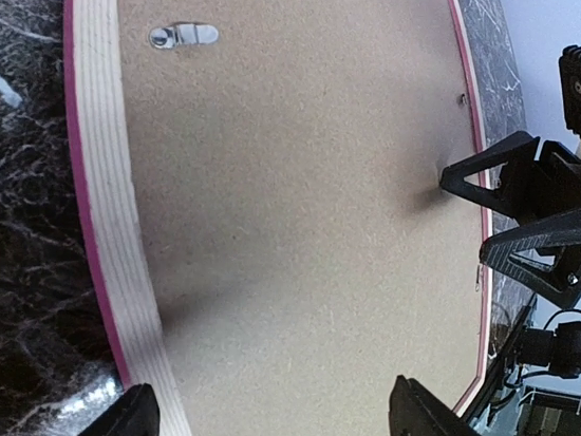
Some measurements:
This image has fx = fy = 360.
| camera depth of the spot at (329, 325) | 16.7 cm. |
| the spot at (71, 93) depth from viewpoint | 9.0 cm. |
| straight-line distance the spot at (71, 93) to the spot at (323, 273) | 12.6 cm. |
| the spot at (34, 337) range from camera | 9.0 cm. |
| the spot at (225, 431) camera distance | 12.8 cm. |
| the spot at (323, 273) depth value | 16.4 cm. |
| camera depth of the spot at (483, 79) | 37.5 cm. |
